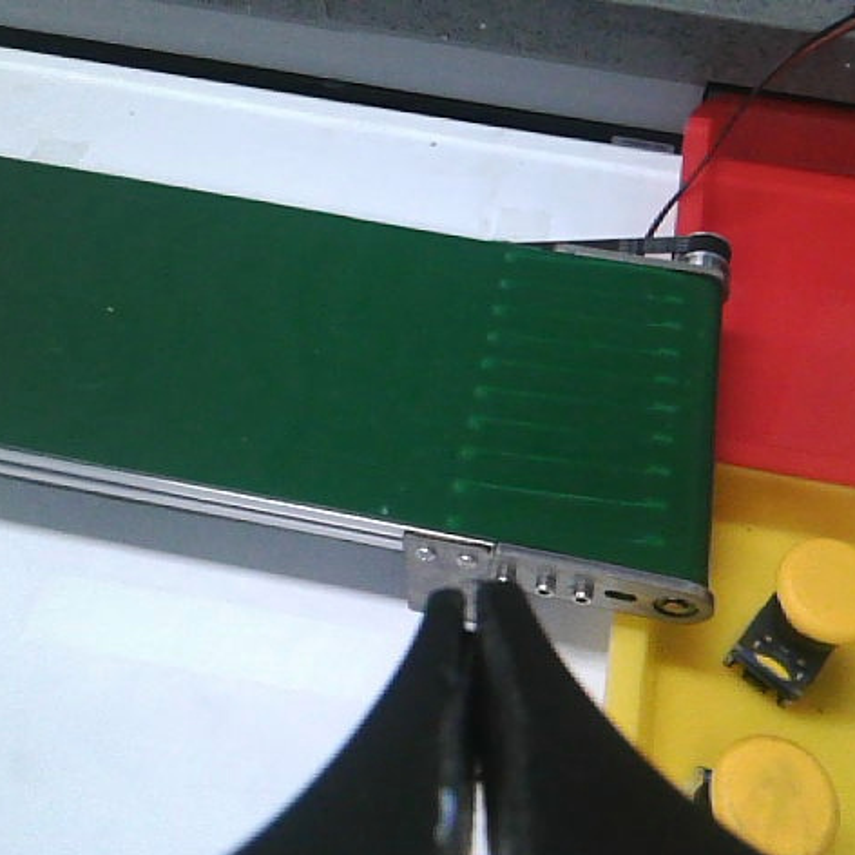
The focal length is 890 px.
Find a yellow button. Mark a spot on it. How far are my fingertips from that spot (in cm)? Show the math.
Where the fingertips would meet: pixel (489, 658), depth ≈ 11.7 cm
Yellow button: pixel (832, 589), depth ≈ 30.8 cm
Forward = object depth − fingertip depth = 30.8 − 11.7 = 19.1 cm
Right of the fingertips ≈ 12.2 cm
Down from the fingertips ≈ 2.8 cm
Distance = √(forward² + right² + down²) = √(19.1² + 12.2² + 2.8²) = 22.8 cm
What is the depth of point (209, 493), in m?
0.335
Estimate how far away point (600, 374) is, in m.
0.367
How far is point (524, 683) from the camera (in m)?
0.086
